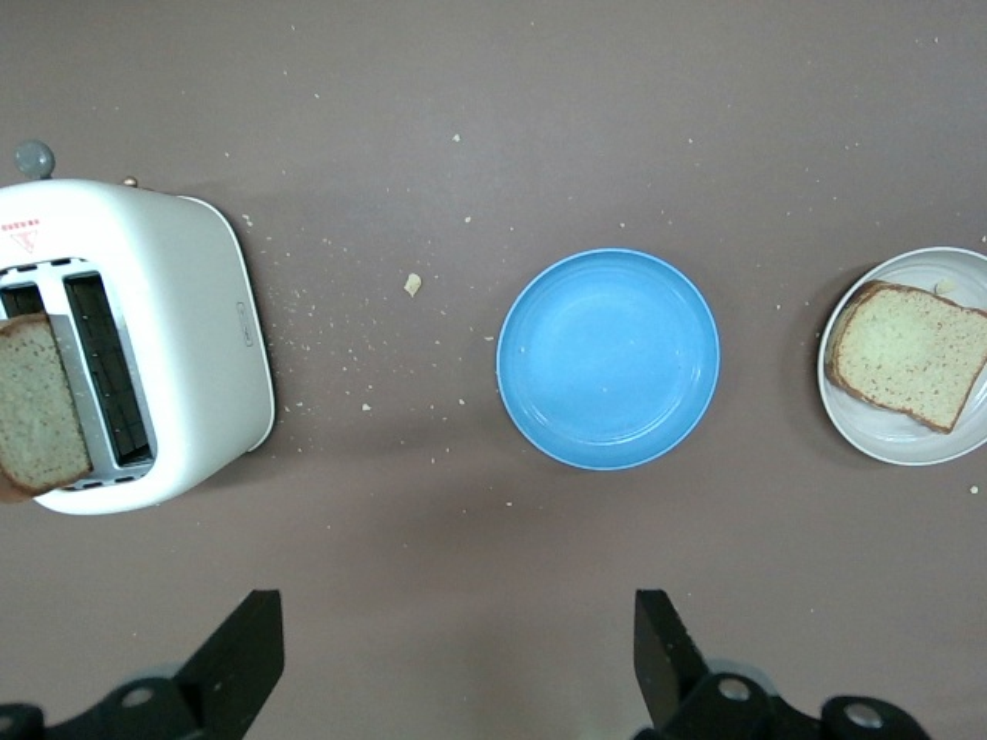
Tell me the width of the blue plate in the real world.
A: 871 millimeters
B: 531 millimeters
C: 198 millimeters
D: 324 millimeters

C

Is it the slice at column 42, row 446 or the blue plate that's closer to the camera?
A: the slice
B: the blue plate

A

